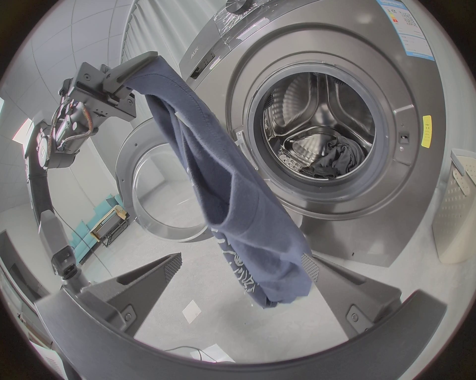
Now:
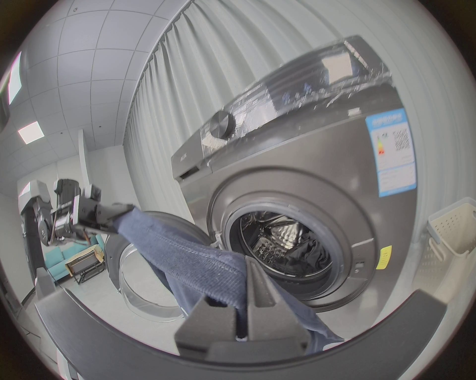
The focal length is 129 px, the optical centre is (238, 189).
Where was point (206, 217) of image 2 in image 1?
[225, 110]
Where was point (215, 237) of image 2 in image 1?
[236, 135]
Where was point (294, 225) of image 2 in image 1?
[319, 136]
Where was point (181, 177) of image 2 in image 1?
[192, 76]
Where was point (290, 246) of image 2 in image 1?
[314, 159]
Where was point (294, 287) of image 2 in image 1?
[326, 189]
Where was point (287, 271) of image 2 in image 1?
[317, 173]
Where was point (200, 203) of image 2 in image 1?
[217, 97]
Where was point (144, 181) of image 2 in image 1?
hidden
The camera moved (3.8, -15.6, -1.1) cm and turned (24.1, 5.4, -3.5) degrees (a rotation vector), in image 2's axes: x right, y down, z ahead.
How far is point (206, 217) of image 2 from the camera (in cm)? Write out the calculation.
Match in image 1: (225, 110)
Lens distortion: too large to triangulate
Estimated depth ≈ 39.8 cm
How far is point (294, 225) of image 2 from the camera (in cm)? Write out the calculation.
Match in image 1: (319, 136)
Lens distortion: too large to triangulate
Estimated depth ≈ 54.9 cm
